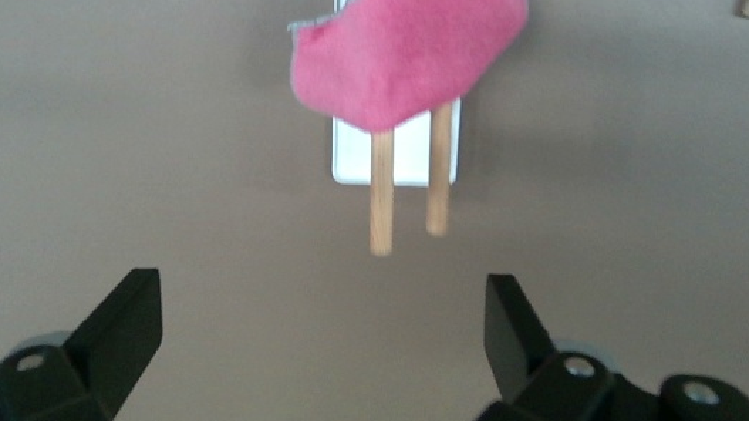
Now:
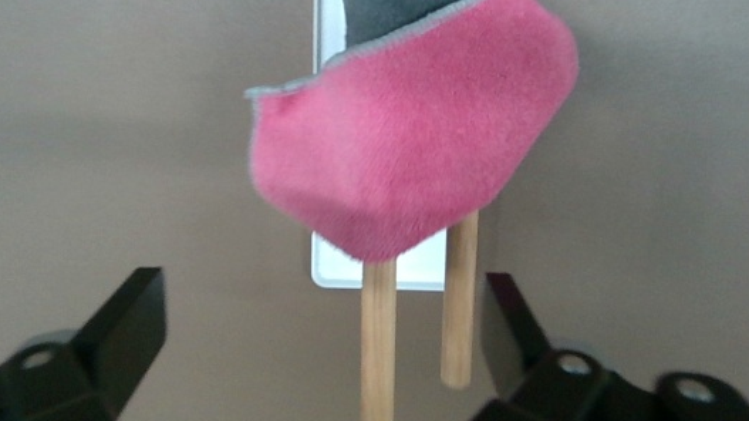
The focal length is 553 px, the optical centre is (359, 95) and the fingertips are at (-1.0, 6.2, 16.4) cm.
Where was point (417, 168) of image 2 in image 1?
[408, 69]
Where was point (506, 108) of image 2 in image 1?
[470, 33]
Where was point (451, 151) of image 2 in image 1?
[431, 59]
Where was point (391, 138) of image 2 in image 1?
[391, 48]
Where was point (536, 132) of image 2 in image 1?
[493, 52]
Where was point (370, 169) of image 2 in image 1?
[376, 69]
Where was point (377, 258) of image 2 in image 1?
[381, 129]
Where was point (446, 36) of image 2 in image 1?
out of view
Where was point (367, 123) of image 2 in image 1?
[374, 37]
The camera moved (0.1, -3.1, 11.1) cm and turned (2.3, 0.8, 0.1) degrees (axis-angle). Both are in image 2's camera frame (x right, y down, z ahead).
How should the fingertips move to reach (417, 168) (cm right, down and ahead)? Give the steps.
Match in image 1: (408, 69)
Lens distortion: small
Corrected for the turn = (408, 69) rotated by (-2.3, -0.8, -0.1) degrees = (400, 91)
Disparity in y = 91 - 168 = -77 px
Pixels from centre = 91 - 95 = -4 px
Depth = (focal length × move down - pixels from centre × move ahead) / disparity = (553 × (-3.1) - (-4) × 11.1) / (-77) = (-1714.3 - (-44.4)) / (-77) = -1669.9 / (-77) = 21.7 cm
Right of the camera = (x - centre x) × depth / focal length = (417 - 359) × 21.7 / 553 = 2.3 cm
Down from the camera = (y - centre y) × depth / focal length = (168 - 95) × 21.7 / 553 = 2.9 cm
From the fingertips = (right, down, depth) - fingertips = (2.3, 2.9, 21.7) - (-1.0, 6.2, 16.4) = (3.3, -3.3, 5.3) cm
Between the fingers? no
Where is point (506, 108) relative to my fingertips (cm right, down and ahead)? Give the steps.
Match in image 1: (470, 33)
Lens distortion: small
Corrected for the turn = (470, 33) rotated by (-2.3, -0.8, -0.1) degrees = (462, 55)
Disparity in y = 55 - 108 = -53 px
Pixels from centre = 55 - 95 = -40 px
Depth = (focal length × move down - pixels from centre × move ahead) / disparity = (553 × (-3.1) - (-40) × 11.1) / (-53) = (-1714.3 - (-444)) / (-53) = -1270.3 / (-53) = 24.0 cm
Right of the camera = (x - centre x) × depth / focal length = (506 - 359) × 24.0 / 553 = 6.4 cm
Down from the camera = (y - centre y) × depth / focal length = (108 - 95) × 24.0 / 553 = 0.6 cm
From the fingertips = (right, down, depth) - fingertips = (6.4, 0.6, 24.0) - (-1.0, 6.2, 16.4) = (7.4, -5.6, 7.6) cm
Between the fingers? no
